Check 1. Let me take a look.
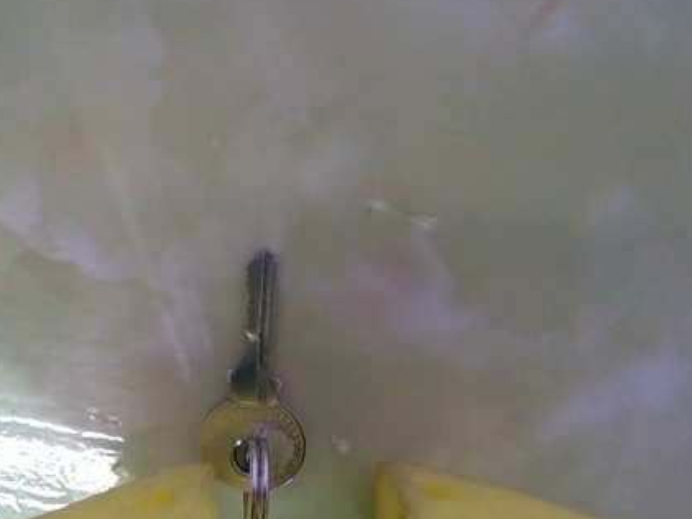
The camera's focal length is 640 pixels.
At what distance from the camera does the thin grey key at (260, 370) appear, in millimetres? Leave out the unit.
93

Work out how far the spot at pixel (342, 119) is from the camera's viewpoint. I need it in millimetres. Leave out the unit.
91

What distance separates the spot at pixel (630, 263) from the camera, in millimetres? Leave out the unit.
94

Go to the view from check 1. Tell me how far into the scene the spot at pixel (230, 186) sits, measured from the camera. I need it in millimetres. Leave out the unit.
92

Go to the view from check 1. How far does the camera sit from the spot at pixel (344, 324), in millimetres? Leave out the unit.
93

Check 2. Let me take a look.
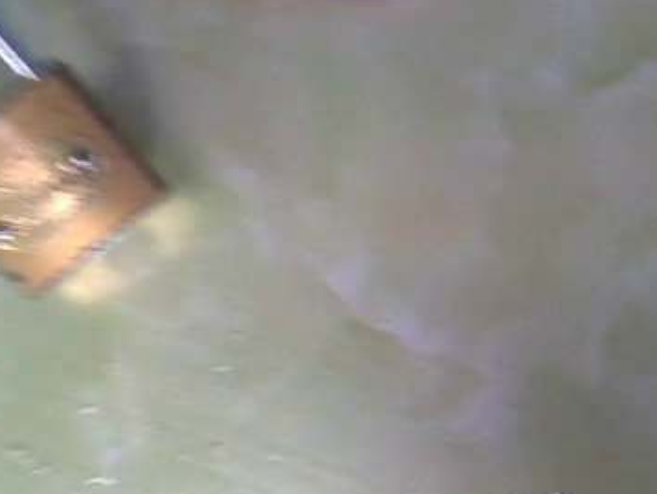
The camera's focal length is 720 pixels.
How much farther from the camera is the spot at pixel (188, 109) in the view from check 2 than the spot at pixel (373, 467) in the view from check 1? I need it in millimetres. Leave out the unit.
31

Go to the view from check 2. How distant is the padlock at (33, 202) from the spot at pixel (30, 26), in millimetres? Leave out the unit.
42

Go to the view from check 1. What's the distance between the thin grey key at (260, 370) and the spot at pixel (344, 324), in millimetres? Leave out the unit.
14

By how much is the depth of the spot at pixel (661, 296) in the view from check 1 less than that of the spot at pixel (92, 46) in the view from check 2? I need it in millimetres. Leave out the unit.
37

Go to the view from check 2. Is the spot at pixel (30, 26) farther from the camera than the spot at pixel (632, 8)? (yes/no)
Yes.

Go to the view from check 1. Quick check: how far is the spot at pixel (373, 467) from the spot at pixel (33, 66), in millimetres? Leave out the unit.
77

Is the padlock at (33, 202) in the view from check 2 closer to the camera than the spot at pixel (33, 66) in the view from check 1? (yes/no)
No.

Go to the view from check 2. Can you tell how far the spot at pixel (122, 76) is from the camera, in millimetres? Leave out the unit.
129

